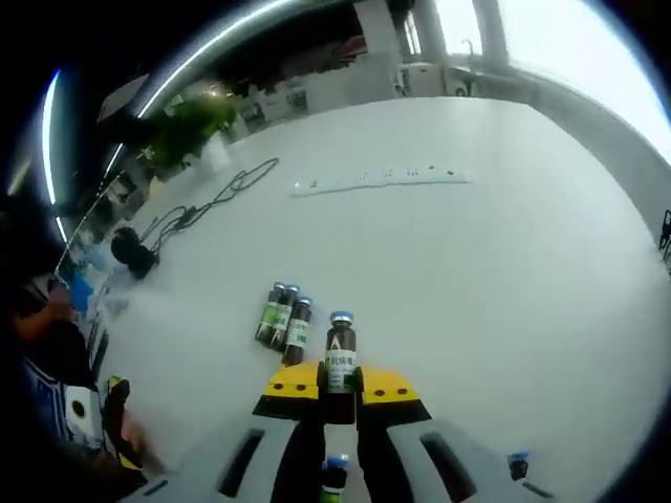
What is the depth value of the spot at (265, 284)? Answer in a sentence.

Looking through the camera, the spot at (265, 284) is about 25.9 centimetres away.

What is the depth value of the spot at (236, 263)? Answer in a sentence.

Looking through the camera, the spot at (236, 263) is about 30.1 centimetres away.

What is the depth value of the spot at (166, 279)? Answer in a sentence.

Looking through the camera, the spot at (166, 279) is about 34.5 centimetres away.

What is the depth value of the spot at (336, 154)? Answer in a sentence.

Looking through the camera, the spot at (336, 154) is about 43.3 centimetres away.

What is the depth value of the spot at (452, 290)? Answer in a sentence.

Looking through the camera, the spot at (452, 290) is about 19.1 centimetres away.

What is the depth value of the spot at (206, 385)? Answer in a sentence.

Looking through the camera, the spot at (206, 385) is about 18.9 centimetres away.

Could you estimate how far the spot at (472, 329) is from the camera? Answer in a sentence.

The spot at (472, 329) lies at roughly 16.3 centimetres from the camera.

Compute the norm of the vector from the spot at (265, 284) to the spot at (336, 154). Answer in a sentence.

Between the spot at (265, 284) and the spot at (336, 154), the distance is 31.4 centimetres.

